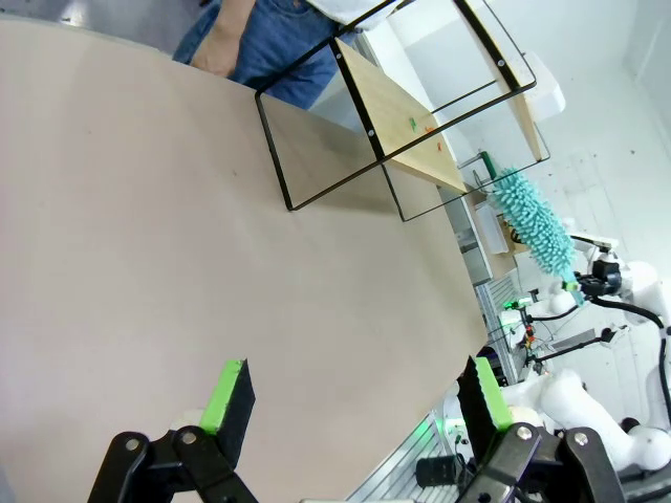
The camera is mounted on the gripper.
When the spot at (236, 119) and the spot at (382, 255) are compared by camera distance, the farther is the spot at (382, 255).
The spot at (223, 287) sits 40.7 centimeters from the camera.
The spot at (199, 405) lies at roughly 32.5 centimeters from the camera.
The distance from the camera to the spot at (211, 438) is 9.3 centimeters.
